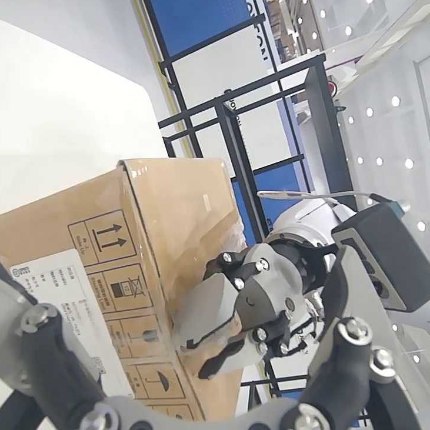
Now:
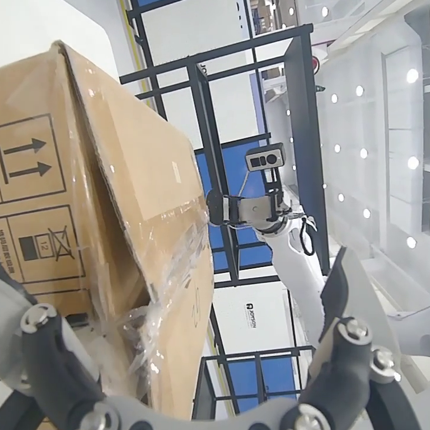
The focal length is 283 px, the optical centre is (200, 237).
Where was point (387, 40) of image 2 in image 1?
[417, 48]
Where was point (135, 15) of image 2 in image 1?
[167, 65]
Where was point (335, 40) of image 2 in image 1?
[363, 56]
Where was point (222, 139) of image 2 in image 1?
[254, 166]
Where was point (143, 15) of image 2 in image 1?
[174, 63]
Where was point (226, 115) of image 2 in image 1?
[255, 144]
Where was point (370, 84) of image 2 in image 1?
[406, 93]
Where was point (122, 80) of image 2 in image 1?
[160, 125]
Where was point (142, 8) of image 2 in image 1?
[172, 58]
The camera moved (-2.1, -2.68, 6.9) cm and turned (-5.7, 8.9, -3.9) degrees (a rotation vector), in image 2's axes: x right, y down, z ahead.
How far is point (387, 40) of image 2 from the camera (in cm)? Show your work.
Same point in image 1: (417, 48)
Lens distortion: too large to triangulate
Estimated depth ~ 412.8 cm
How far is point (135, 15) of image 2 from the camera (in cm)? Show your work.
Same point in image 1: (167, 65)
Lens distortion: too large to triangulate
Estimated depth ~ 252.3 cm
